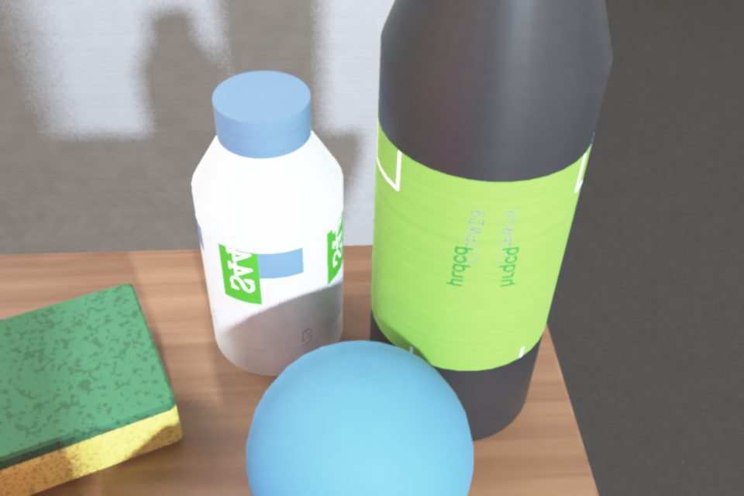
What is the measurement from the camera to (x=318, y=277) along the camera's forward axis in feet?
0.903

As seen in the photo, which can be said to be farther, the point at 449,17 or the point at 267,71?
the point at 267,71

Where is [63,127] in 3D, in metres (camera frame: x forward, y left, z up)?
(0.674, 0.257, 0.101)

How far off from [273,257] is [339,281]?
3.9 centimetres

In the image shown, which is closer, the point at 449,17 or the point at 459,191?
the point at 449,17

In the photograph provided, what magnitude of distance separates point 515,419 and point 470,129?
5.28 inches

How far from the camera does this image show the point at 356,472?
0.674 ft

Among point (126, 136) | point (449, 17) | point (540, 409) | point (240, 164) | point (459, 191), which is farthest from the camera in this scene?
point (126, 136)

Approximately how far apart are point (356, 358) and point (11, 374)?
0.124 m

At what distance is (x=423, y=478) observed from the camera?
0.210m

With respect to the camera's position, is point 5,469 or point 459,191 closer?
point 459,191

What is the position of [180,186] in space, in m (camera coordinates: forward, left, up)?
(0.724, 0.171, 0.055)

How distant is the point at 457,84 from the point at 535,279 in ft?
0.234

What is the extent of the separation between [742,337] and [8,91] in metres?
1.382

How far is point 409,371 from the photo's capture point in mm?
224

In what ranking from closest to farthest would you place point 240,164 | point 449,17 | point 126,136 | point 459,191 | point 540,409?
1. point 449,17
2. point 459,191
3. point 240,164
4. point 540,409
5. point 126,136

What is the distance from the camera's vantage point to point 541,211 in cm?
21.4

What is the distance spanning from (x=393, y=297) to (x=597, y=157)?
5.979ft

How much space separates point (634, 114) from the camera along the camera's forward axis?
2119 mm

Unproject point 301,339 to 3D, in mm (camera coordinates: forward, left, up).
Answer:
(290, 25, -33)

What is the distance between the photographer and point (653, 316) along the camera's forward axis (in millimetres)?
1586

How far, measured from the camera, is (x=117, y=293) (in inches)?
11.67

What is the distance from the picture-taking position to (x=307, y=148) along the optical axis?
25.4 cm
